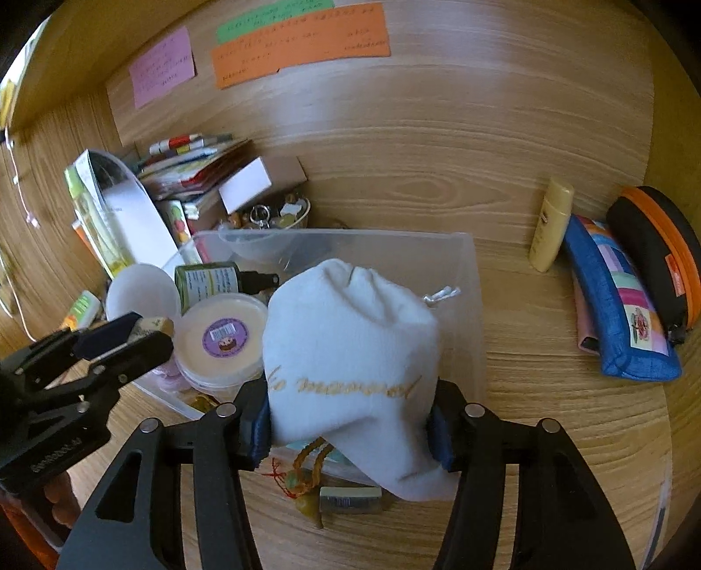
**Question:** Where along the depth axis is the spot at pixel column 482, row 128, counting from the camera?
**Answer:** The depth of the spot at pixel column 482, row 128 is 20.9 centimetres.

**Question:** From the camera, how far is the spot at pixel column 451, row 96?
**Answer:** The z-distance from the camera to the spot at pixel column 451, row 96 is 19.7 centimetres.

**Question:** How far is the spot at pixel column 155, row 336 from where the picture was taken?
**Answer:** From the look of it, the spot at pixel column 155, row 336 is 11.9 centimetres from the camera.

